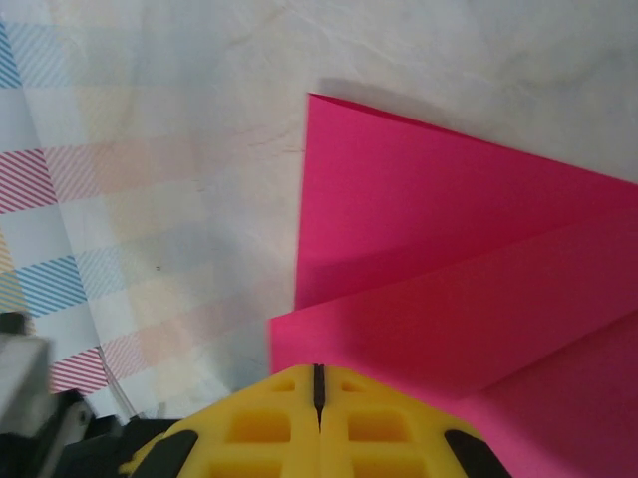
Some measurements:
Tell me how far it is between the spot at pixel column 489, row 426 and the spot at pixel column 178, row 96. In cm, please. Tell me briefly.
roughly 16.1 centimeters

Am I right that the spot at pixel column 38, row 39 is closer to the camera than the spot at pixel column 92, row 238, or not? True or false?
true

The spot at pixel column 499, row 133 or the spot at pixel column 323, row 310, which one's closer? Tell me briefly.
The closer one is the spot at pixel column 499, row 133.

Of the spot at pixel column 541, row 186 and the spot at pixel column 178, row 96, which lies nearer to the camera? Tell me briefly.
Should be the spot at pixel column 541, row 186.

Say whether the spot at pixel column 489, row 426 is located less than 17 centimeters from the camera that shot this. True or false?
true

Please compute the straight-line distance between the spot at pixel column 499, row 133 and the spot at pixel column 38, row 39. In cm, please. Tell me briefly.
It comes to 43.8 centimeters.

